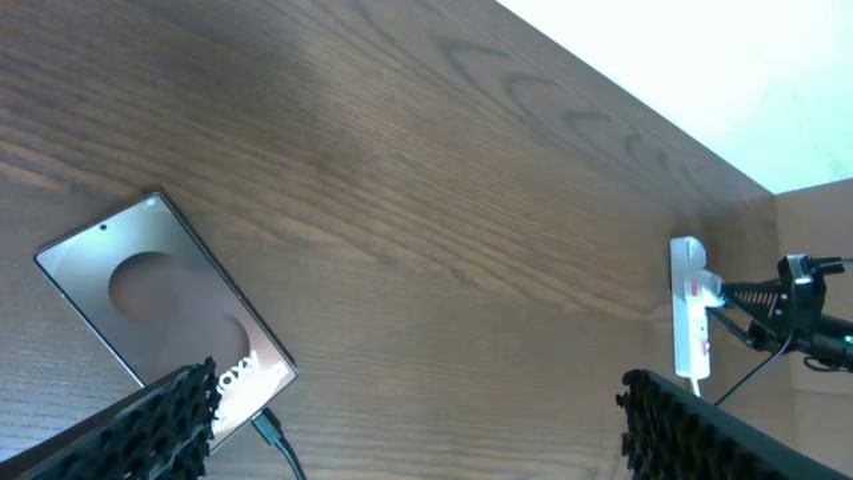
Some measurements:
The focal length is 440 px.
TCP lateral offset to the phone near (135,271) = Left by 187 mm.
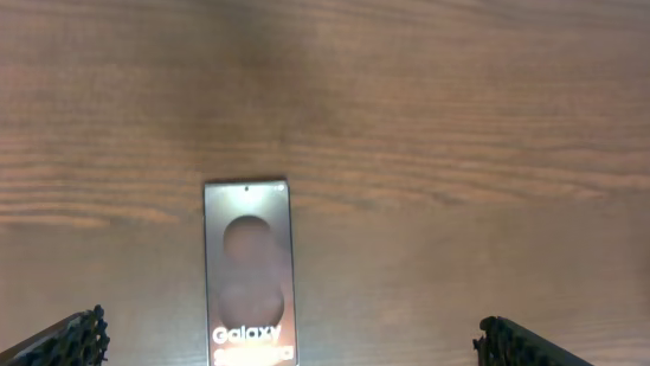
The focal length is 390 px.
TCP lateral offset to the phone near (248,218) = Left by 48 mm.
